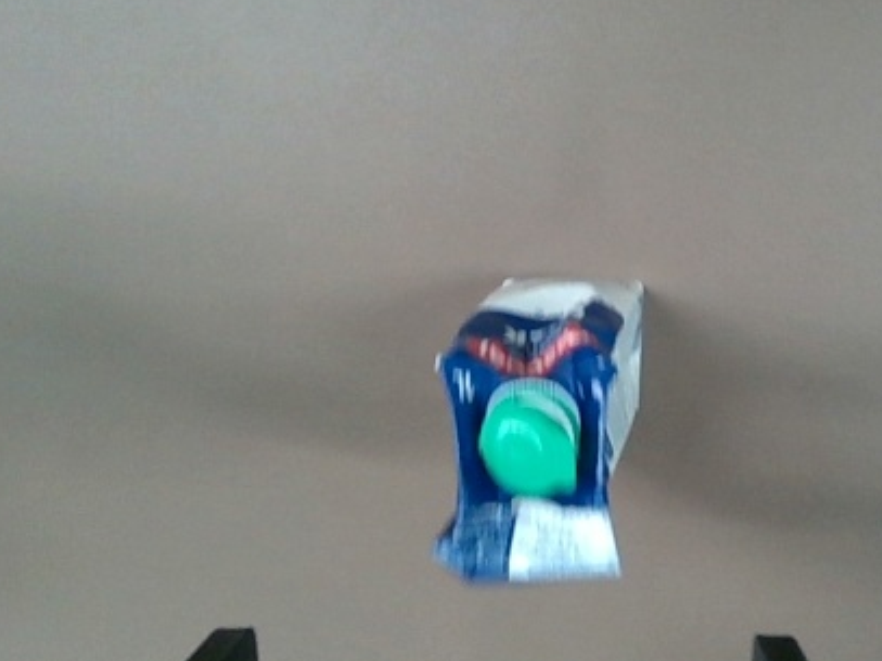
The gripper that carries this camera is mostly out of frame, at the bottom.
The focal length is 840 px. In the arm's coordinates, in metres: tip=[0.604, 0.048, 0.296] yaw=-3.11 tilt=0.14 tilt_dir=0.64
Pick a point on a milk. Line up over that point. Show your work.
Milk: pixel (538, 434)
Going straight down, the gripper lands at: (567, 477)
Offset right in the image ≈ -0.010 m
Offset up in the image ≈ 0.014 m
Image right, in the arm's axes = (cos(yaw), sin(yaw)) = (cos(-3.11), sin(-3.11)) = (-1.000, -0.032)
Image up, in the arm's axes = (-sin(yaw), cos(yaw)) = (0.032, -1.000)
Move = offset right · image right + offset up · image up = -0.010 · (-1.000, -0.032) + 0.014 · (0.032, -1.000) = (0.010, -0.014) m
New position = tip + move = (0.604, 0.048) + (0.010, -0.014) = (0.614, 0.034) m
Distance to move = √(0.010² + (-0.014)²) = 0.017 m
Lined up before the move (within 0.02 m)? 0.017 < 0.02, so yes
